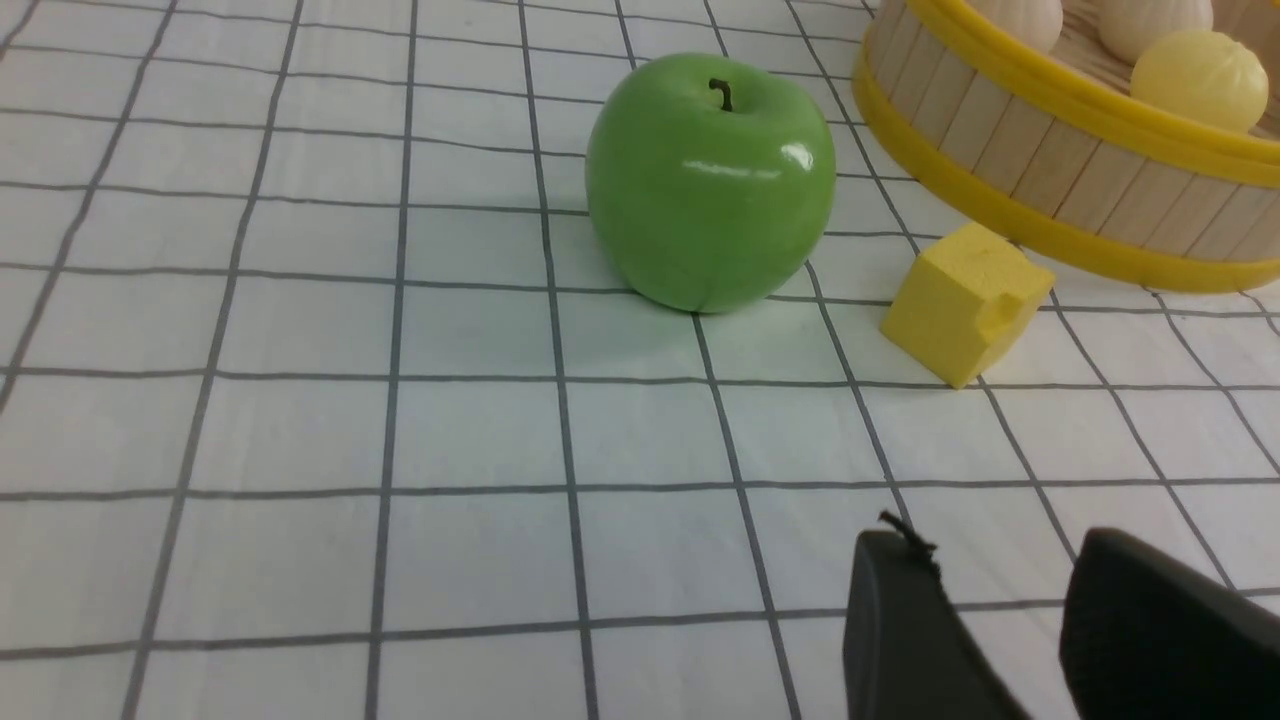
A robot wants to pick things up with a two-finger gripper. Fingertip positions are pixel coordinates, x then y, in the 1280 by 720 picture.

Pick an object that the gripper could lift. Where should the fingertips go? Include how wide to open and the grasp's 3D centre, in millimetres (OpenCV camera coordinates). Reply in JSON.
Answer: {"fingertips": [[895, 284], [1009, 373]], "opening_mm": 51, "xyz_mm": [106, -15, 316]}

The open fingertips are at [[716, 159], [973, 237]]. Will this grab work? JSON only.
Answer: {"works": false, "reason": "finger_hits_object"}

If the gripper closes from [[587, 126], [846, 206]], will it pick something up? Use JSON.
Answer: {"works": true}

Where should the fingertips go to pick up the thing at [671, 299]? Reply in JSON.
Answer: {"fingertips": [[573, 147], [841, 226]]}

